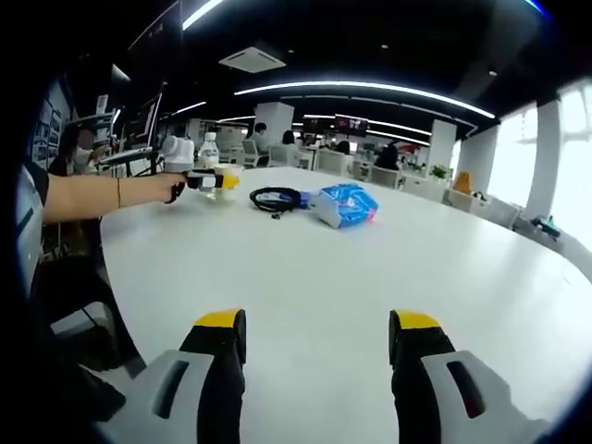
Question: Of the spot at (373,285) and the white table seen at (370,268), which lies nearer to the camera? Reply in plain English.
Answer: Pretty sure it's the spot at (373,285).

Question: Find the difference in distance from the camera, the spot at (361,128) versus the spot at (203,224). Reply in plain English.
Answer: by 3991 mm

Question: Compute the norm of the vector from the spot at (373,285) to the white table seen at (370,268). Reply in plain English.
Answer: Somewhere around 41 mm.

